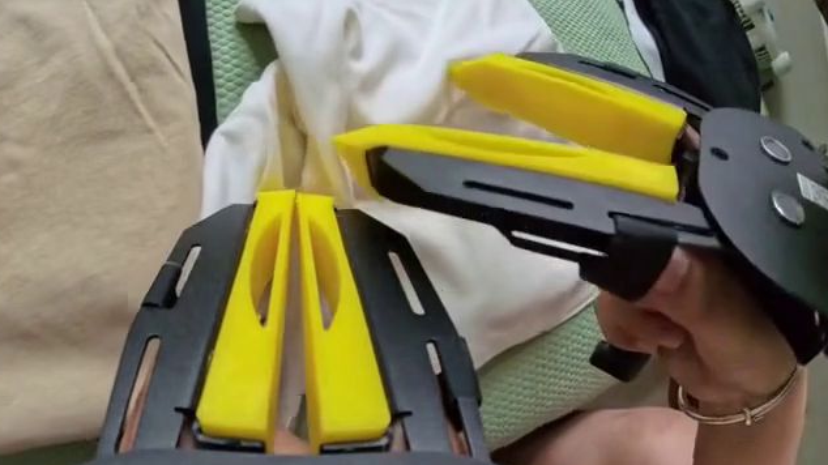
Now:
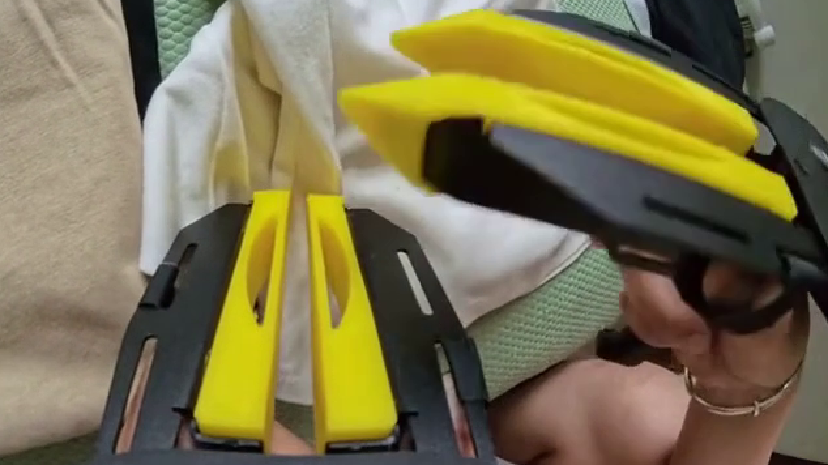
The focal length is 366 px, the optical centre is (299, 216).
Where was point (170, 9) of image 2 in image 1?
[226, 72]
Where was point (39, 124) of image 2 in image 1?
[123, 160]
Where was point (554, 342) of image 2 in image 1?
[578, 380]
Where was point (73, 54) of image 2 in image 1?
[153, 106]
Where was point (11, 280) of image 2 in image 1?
[88, 284]
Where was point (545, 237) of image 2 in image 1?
[564, 276]
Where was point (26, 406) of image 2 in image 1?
[85, 397]
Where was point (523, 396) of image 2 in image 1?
[546, 442]
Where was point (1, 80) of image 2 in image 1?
[91, 122]
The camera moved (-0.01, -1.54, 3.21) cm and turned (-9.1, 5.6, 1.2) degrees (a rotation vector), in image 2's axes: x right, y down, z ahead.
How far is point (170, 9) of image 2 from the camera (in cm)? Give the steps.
Match in image 1: (226, 72)
Lens distortion: too large to triangulate
Depth by eye ~ 21.9 cm
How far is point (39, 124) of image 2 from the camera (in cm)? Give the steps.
Match in image 1: (123, 160)
Lens distortion: too large to triangulate
Depth by eye ~ 12.8 cm
